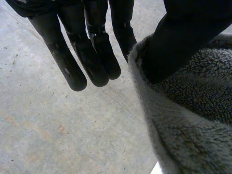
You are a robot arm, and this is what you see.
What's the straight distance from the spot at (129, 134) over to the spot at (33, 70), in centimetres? Estimated: 52.0cm.
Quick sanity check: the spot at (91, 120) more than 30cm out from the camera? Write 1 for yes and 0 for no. 1
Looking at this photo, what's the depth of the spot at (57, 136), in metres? I'd say 0.584m.
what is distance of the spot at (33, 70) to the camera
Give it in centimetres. Roughly 64.2cm.
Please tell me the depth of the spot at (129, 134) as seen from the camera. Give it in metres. That's 0.629m.
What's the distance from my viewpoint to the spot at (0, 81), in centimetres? Close to 60.8cm.
